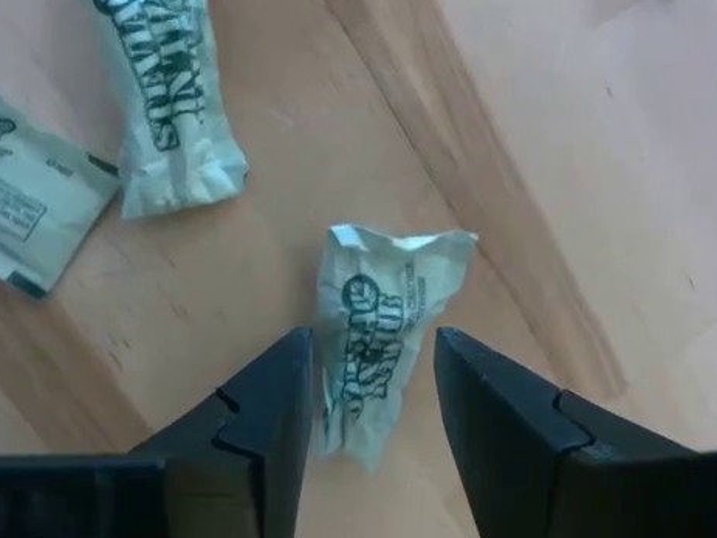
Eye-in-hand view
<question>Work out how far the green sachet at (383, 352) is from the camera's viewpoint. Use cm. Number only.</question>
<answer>10.8</answer>
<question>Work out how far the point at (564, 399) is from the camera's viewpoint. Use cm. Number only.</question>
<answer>7.2</answer>
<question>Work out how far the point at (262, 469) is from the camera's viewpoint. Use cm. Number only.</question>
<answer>6.3</answer>
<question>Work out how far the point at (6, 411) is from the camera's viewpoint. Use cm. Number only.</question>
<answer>10.0</answer>
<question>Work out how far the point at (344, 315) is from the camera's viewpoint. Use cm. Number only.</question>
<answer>10.4</answer>
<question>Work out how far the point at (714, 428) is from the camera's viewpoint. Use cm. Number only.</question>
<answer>14.1</answer>
